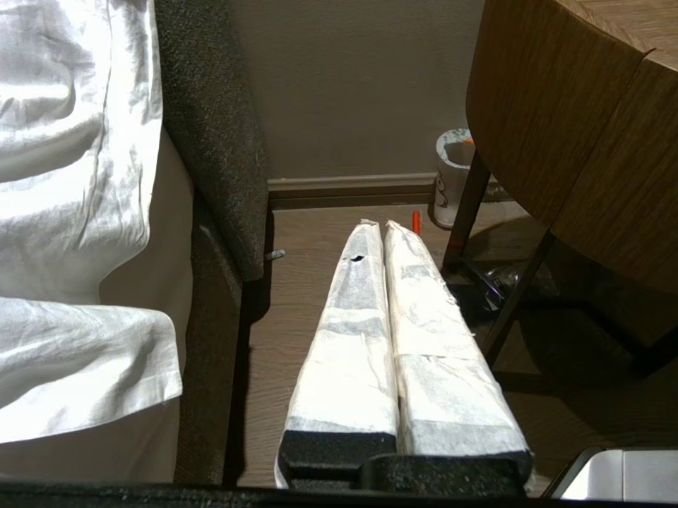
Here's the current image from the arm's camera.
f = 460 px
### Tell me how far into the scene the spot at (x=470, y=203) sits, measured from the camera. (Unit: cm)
It's 69.5 cm away.

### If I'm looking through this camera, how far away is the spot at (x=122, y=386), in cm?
22.5 cm.

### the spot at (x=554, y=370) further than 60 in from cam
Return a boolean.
false

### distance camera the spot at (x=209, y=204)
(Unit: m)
Somewhere near 0.565 m.

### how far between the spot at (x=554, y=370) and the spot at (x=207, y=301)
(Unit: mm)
Close to 578 mm.

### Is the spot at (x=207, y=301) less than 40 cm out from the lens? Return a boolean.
false

